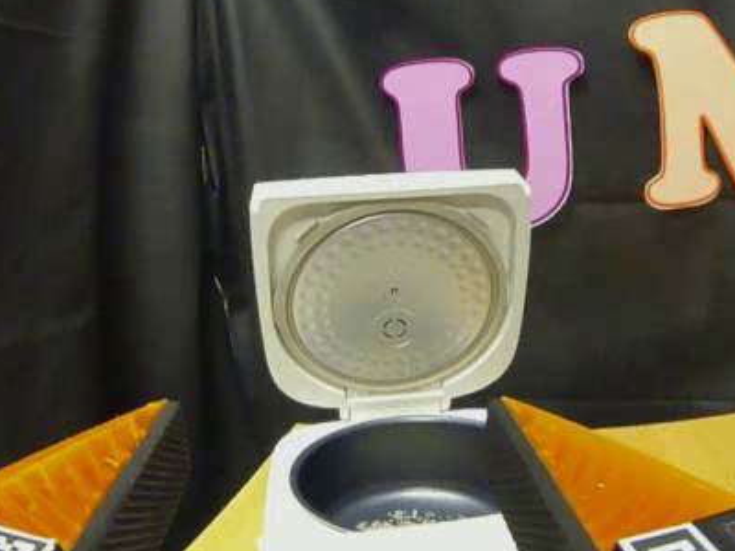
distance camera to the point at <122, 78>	29 inches
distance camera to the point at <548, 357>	35 inches
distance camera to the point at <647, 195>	30 inches
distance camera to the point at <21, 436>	22 inches
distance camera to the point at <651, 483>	4 inches
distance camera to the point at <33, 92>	23 inches
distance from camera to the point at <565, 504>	4 inches
